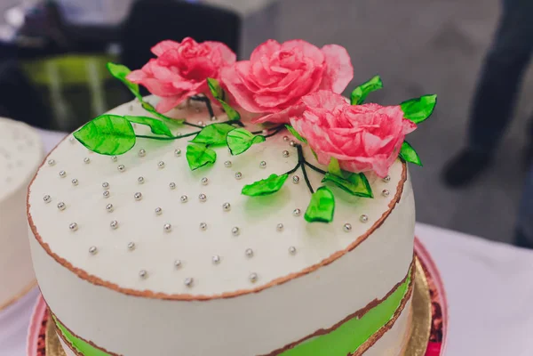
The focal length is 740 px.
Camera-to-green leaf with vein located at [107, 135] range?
43.9 cm

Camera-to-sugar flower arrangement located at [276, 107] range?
44.6 cm

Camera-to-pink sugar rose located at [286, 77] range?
43.7 cm

